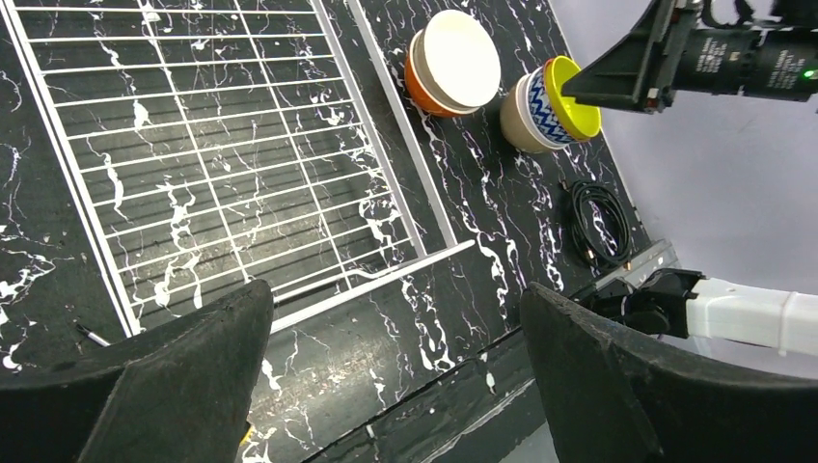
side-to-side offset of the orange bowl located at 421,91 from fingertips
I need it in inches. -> It comes to 1.0 inches to the right.
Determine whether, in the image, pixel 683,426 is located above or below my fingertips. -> Pixel 683,426 appears below the fingertips in the image.
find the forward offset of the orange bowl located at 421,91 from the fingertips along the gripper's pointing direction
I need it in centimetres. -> Looks like 36.0 centimetres.
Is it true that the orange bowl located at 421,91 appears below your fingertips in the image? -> No.
